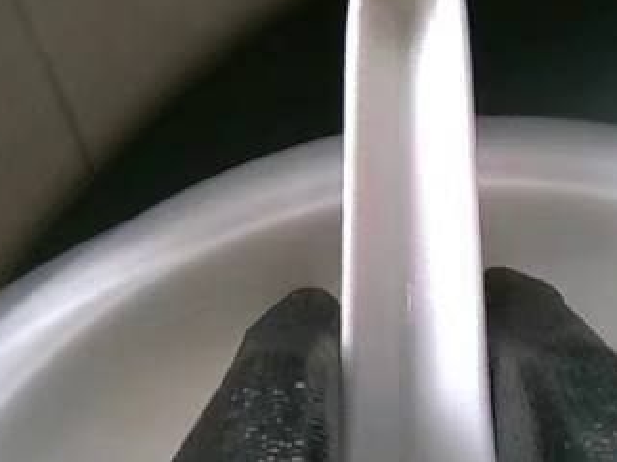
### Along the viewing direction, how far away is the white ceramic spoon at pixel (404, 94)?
0.106 m

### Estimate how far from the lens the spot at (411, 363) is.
0.090 m

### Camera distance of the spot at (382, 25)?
0.106 m

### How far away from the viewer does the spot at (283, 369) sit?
0.078 m

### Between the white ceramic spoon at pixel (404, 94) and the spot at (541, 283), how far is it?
0.031 m

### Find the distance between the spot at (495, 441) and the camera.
0.083 m

